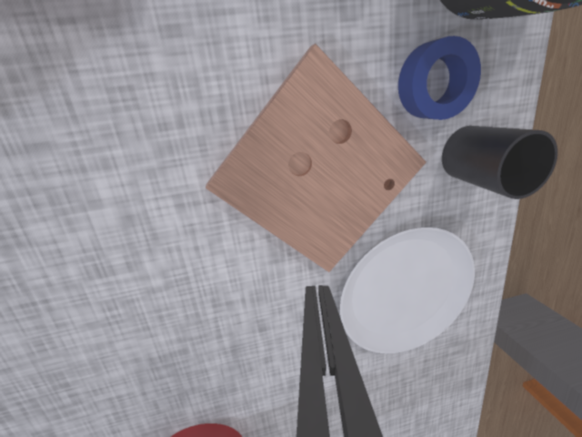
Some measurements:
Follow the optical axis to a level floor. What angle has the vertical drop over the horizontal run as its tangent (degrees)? 66
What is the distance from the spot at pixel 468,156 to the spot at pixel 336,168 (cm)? 10
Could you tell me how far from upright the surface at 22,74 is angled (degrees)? 90
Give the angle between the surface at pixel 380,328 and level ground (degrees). 0
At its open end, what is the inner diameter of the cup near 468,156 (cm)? 4
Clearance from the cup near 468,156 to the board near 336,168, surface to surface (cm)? 2
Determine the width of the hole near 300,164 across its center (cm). 2
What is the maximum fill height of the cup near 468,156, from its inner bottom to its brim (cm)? 5
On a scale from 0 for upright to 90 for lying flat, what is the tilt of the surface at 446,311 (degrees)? 58
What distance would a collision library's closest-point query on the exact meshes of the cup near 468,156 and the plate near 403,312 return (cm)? 4
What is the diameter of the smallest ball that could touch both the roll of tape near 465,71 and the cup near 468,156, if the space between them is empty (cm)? 2
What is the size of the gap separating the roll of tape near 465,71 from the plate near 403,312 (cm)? 9
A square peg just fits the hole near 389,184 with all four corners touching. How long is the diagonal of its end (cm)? 1
